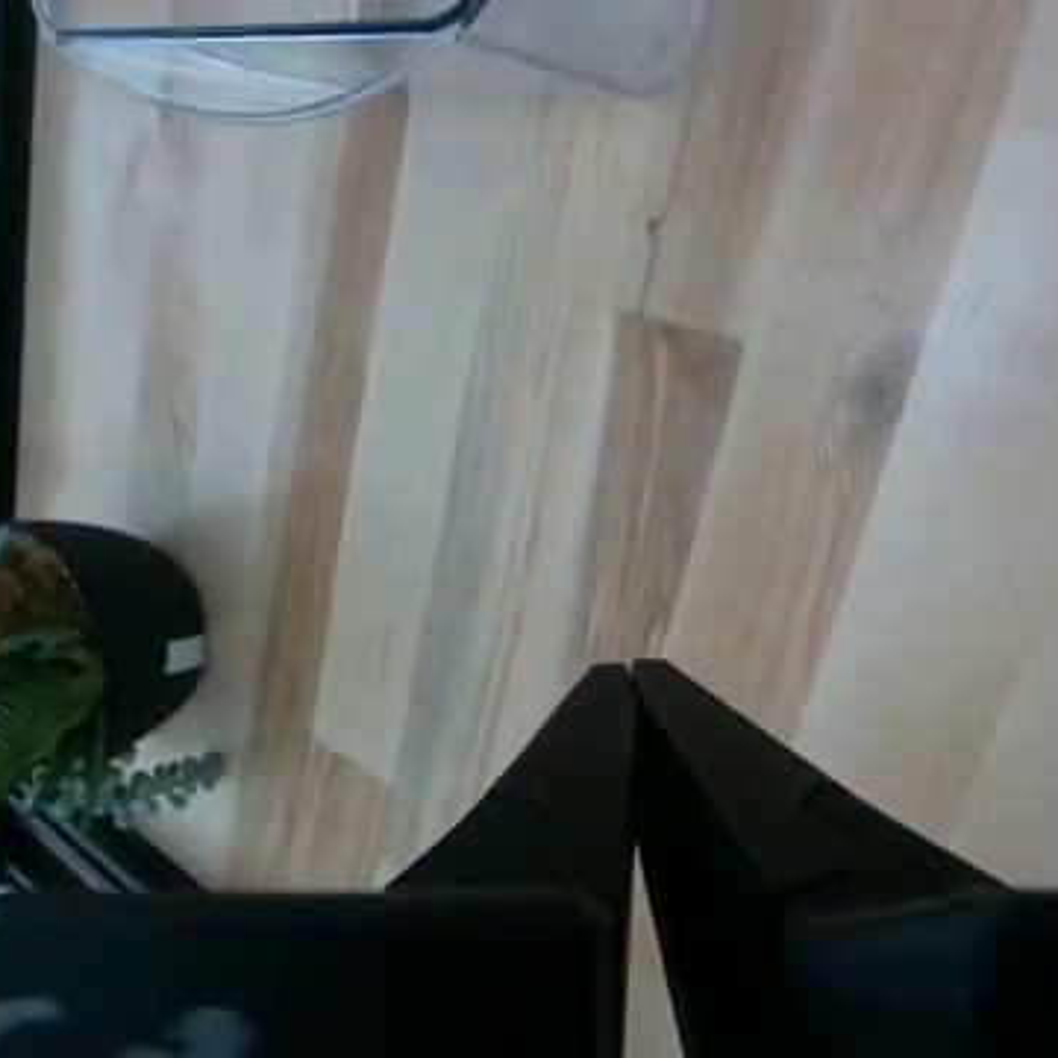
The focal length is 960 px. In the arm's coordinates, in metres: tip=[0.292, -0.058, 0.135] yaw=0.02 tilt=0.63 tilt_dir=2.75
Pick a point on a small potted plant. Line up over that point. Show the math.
Small potted plant: at (51, 615)
Going straight down, the gripper lands at: (918, 560)
Gap right in the image: about -0.275 m
Gap up in the image: about -0.031 m
Image right, in the arm's axes = (cos(yaw), sin(yaw)) = (cos(0.02), sin(0.02)) = (1.000, 0.020)
Image up, in the arm's axes = (-sin(yaw), cos(yaw)) = (-0.020, 1.000)
Move = gap right * image right + gap up * image up = -0.275 * (1.000, 0.020) + (-0.031) * (-0.020, 1.000) = (-0.274, -0.036) m
New position = tip + move = (0.292, -0.058) + (-0.274, -0.036) = (0.018, -0.094) m
Length of the move = sqrt((-0.274)^2 + (-0.036)^2) = 0.276 m
Already lined up (within 0.02 m)? 0.276 >= 0.02, so no
